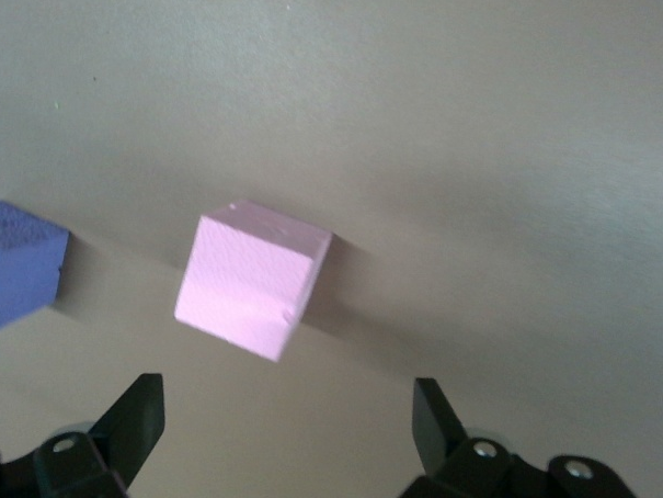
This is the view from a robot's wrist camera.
Input: Suppose I rotate this shot 90° counterclockwise to make it portrait. Will the blue-violet cube seen at <4, 266> sit lower or higher in the frame than the pink cube seen at <255, 293>?
Output: lower
Input: Was the camera aimed too far right to have the blue-violet cube seen at <4, 266> centred?
Output: yes
